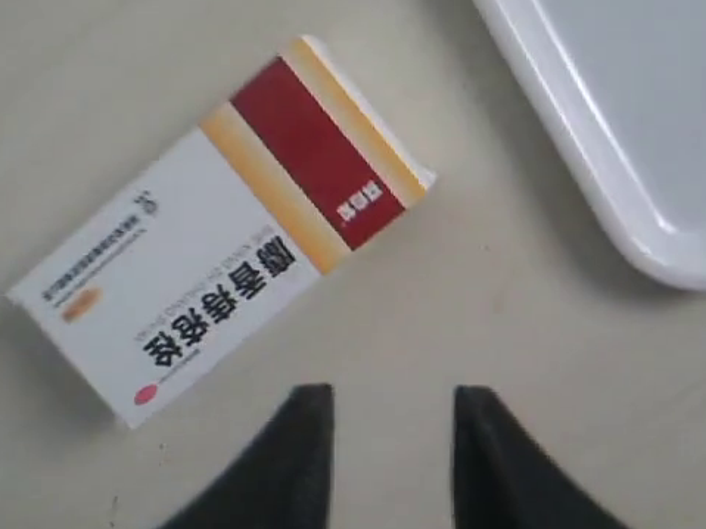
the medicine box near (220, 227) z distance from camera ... 9 inches
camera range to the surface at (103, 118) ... 10 inches
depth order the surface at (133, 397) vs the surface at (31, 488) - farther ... the surface at (31, 488)
